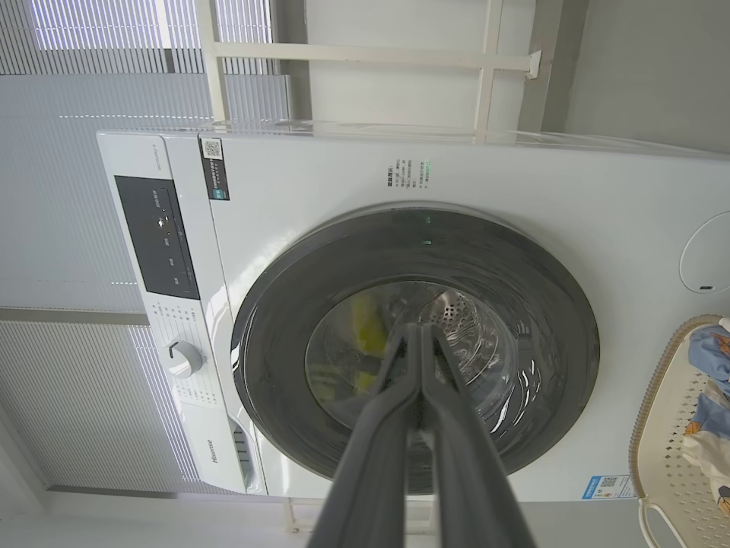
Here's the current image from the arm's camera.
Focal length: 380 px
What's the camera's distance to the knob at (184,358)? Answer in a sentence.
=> That's 52.9 cm.
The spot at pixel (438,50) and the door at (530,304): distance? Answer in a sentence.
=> I get 97.5 cm.
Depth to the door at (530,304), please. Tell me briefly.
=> Roughly 41.1 cm.
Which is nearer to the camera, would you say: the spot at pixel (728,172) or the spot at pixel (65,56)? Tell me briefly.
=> Closer: the spot at pixel (728,172)
